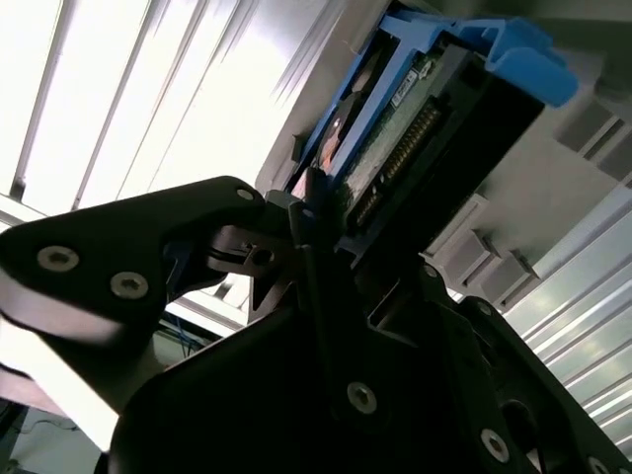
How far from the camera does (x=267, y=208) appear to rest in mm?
117

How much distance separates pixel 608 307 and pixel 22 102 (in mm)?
448

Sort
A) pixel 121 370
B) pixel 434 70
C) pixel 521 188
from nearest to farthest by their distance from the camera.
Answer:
pixel 121 370
pixel 434 70
pixel 521 188

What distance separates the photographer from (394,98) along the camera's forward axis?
0.440 feet

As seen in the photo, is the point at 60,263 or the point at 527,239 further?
the point at 527,239

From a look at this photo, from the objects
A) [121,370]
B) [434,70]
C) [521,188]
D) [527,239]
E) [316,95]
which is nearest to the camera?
[121,370]

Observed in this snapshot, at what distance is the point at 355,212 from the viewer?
0.121 meters

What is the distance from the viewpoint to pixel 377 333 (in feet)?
0.284

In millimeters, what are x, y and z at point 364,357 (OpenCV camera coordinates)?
(10, 24, 75)

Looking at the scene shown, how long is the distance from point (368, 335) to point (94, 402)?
0.168 feet

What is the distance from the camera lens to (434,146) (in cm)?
10.2

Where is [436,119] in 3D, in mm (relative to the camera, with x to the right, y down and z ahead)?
(31, -30, 101)

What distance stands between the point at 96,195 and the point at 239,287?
12.3 cm

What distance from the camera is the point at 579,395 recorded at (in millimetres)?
371

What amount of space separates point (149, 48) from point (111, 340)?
0.681 feet

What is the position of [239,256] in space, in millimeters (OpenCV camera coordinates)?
(-22, 6, 112)

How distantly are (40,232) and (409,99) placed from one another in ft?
0.330

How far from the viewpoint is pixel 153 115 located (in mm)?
241

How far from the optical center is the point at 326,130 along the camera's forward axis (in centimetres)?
20.5

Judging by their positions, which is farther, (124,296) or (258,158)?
(258,158)

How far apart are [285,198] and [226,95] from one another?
129 millimetres

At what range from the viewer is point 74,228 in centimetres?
7.6
